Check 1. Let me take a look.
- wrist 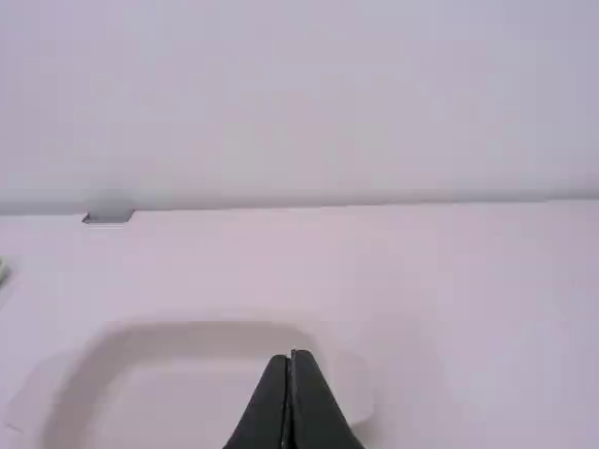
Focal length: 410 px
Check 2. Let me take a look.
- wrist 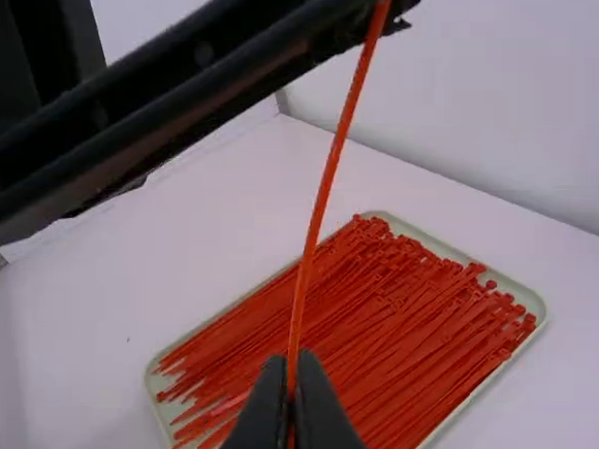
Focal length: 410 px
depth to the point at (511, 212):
53.2 cm
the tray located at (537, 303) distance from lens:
41.5 cm
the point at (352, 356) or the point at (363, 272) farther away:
the point at (363, 272)
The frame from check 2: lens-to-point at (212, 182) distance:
75.4 cm
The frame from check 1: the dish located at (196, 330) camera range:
33.5 cm
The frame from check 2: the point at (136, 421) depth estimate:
41.6 cm
